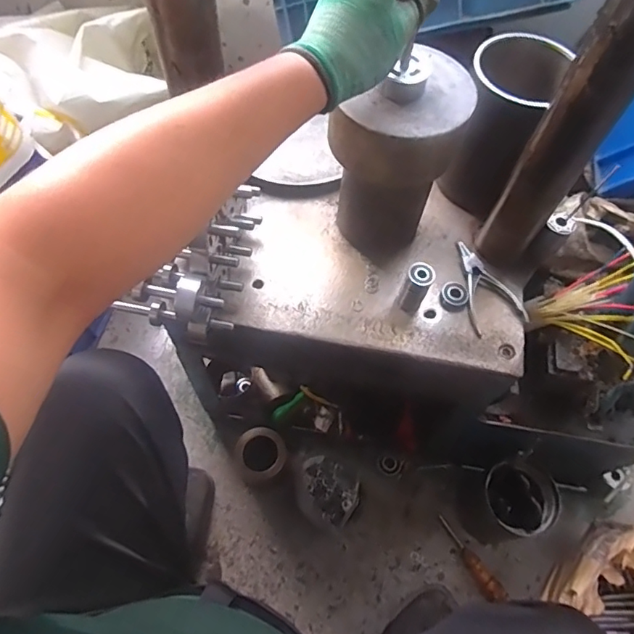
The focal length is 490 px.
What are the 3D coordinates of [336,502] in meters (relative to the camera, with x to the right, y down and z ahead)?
(0.037, 0.346, 0.919)

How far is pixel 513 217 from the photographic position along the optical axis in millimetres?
614

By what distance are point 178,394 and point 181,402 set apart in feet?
0.061

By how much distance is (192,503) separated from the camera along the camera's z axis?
2.860 ft

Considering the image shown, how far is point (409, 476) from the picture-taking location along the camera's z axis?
3.106ft

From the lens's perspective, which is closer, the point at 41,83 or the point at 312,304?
the point at 312,304

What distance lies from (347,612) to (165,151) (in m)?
0.826

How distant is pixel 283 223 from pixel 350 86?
0.313 meters

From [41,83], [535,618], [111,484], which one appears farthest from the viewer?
[41,83]

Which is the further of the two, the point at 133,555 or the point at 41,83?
the point at 41,83

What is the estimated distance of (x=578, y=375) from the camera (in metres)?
0.699

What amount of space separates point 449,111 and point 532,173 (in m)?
0.133

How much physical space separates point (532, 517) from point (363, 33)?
0.736m

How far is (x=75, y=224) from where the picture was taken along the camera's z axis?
0.289m

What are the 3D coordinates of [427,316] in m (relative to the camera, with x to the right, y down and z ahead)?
(0.141, 0.000, 0.629)

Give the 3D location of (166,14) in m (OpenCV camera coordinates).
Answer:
(-0.137, -0.276, 0.449)

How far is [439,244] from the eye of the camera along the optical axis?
681mm

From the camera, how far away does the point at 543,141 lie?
0.509 meters

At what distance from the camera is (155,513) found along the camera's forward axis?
522 millimetres

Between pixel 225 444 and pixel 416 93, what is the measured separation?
73.0cm

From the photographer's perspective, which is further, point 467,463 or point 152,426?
point 467,463

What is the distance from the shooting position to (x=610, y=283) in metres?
0.682

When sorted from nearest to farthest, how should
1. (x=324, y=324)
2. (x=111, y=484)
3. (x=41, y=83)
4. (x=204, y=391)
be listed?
1. (x=111, y=484)
2. (x=324, y=324)
3. (x=204, y=391)
4. (x=41, y=83)
